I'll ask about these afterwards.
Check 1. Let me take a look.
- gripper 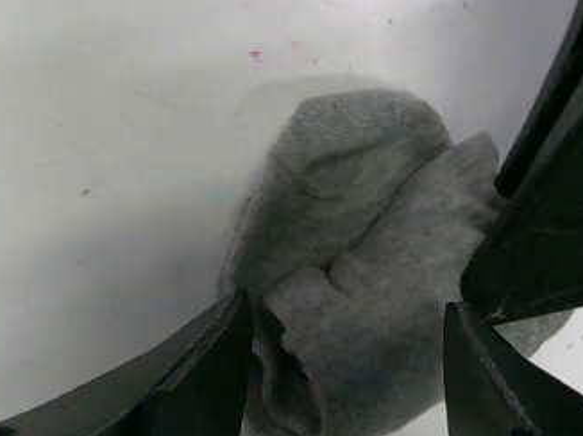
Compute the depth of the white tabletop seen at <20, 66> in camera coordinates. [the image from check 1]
6.4 inches
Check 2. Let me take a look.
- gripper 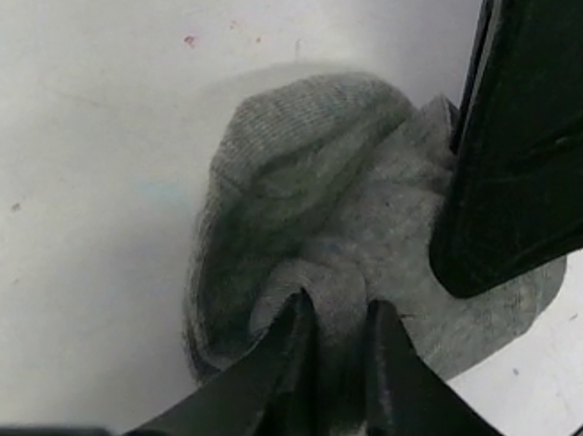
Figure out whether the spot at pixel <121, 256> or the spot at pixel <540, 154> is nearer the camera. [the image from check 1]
The spot at pixel <540, 154>
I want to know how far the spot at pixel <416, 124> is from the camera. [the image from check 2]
6.7 inches
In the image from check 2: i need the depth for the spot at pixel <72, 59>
6.4 inches
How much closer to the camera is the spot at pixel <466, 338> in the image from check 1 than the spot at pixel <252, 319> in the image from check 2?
1.6 inches
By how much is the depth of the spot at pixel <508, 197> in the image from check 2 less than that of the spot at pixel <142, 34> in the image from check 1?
1.3 inches
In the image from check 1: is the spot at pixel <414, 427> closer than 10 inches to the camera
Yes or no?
Yes
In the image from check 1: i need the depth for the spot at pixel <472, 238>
6.8 inches
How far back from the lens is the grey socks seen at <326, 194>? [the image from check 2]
6.8 inches
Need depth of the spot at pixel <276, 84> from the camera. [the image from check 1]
7.4 inches
